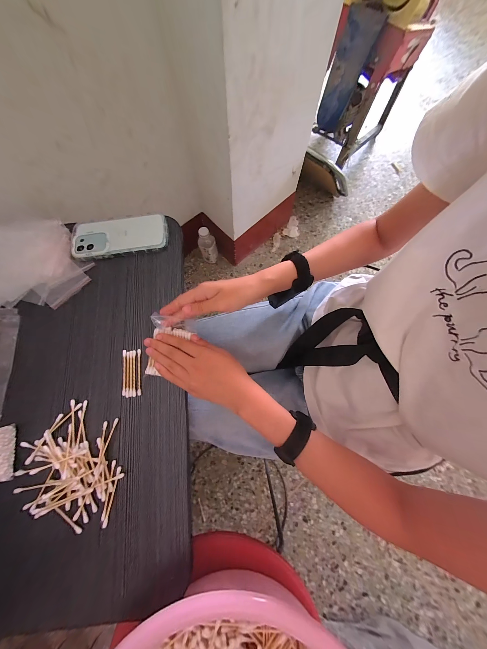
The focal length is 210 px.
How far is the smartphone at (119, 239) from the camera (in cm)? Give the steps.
Opposite edges: (71, 243), (168, 231)
Actual size parallel to the image plane: about 18.1 cm
Size in pixels = sqrt((168 - 71)^2 + (243 - 231)^2) = 98 px
Distance = focal length * actual size / size in pixels = 210 * 18.1 / 98 = 38.8 cm
